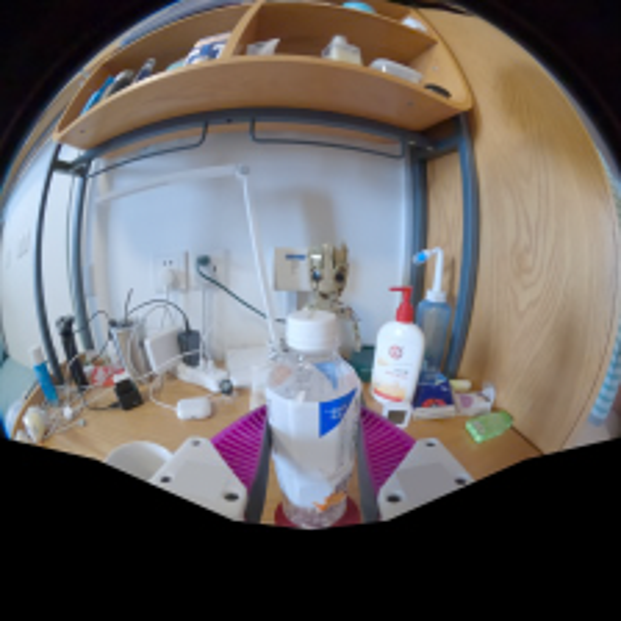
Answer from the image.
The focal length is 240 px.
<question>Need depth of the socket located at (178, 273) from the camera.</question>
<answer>Maybe 45.3 centimeters.</answer>
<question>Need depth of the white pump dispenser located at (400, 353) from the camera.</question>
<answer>Maybe 33.1 centimeters.</answer>
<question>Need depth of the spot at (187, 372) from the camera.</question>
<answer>Maybe 40.2 centimeters.</answer>
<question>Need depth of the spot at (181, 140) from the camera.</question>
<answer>Maybe 36.8 centimeters.</answer>
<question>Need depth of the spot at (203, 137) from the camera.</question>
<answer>Maybe 29.4 centimeters.</answer>
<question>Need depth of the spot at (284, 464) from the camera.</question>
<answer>Maybe 11.4 centimeters.</answer>
